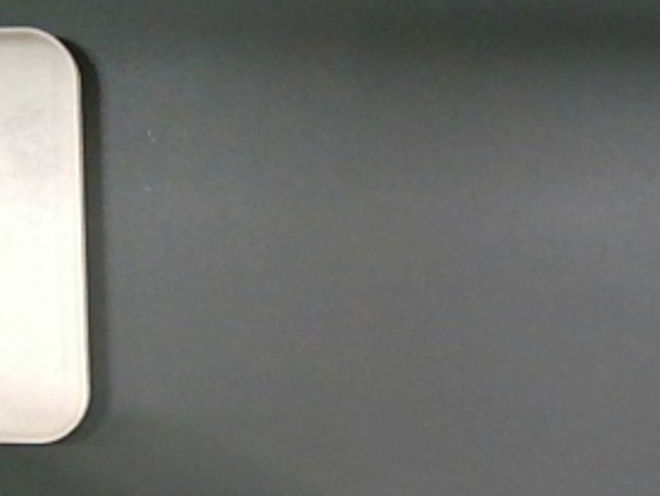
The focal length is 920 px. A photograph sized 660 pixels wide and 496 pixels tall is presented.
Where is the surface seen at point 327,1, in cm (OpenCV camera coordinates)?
(0.1, -15.7, 61.7)

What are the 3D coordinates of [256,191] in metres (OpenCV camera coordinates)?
(-0.046, -0.035, 0.622)

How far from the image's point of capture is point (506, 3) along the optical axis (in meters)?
0.595

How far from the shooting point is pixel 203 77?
63.1cm

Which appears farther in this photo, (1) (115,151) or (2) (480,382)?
(1) (115,151)

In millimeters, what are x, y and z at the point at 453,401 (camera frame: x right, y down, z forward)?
(81, 101, 593)

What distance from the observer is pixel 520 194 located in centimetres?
58.9

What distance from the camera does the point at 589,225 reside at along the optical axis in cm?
58.0

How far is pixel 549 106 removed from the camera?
0.587m

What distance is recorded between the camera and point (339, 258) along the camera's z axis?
2.002 feet

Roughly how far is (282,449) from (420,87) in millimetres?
254

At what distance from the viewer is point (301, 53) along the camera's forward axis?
2.031ft

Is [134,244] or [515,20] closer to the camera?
[515,20]

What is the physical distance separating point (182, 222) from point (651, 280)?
0.309 meters

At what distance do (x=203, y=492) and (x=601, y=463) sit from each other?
0.267 metres

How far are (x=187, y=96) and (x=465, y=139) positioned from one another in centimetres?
18.3

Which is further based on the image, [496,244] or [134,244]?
[134,244]

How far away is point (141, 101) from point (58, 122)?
57mm

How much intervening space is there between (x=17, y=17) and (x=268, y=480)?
1.128ft

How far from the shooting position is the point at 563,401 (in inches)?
22.79

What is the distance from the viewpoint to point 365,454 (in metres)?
0.603
